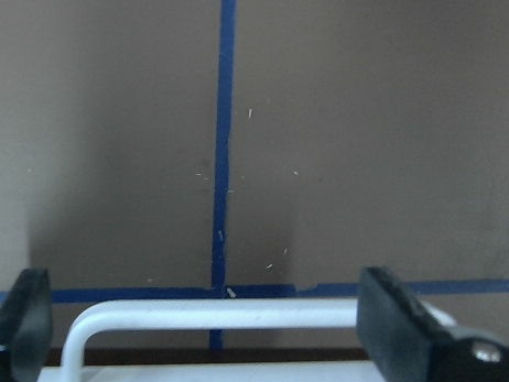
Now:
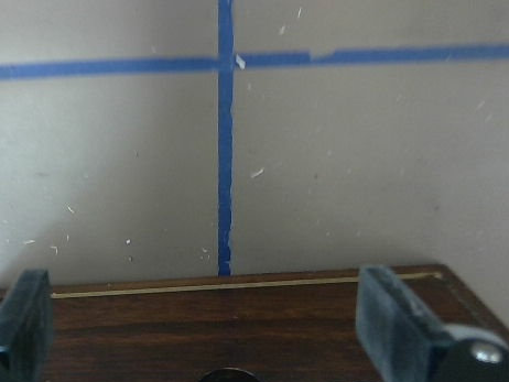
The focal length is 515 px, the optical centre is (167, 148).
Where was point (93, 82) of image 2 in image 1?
hidden
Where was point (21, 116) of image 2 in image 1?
hidden
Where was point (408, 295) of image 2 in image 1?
on the gripper
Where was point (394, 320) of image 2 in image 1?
on the gripper
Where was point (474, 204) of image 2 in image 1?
out of view
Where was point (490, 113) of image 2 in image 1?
hidden
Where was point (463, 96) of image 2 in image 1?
hidden
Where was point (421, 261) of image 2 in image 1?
out of view
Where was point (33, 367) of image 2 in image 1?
on the gripper
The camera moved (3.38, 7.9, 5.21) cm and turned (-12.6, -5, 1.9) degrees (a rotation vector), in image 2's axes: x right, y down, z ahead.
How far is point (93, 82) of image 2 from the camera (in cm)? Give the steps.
In image 1: hidden, so can't triangulate
Depth: about 32.6 cm
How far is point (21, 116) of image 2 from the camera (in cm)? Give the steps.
In image 1: hidden, so can't triangulate
Depth: about 33.5 cm
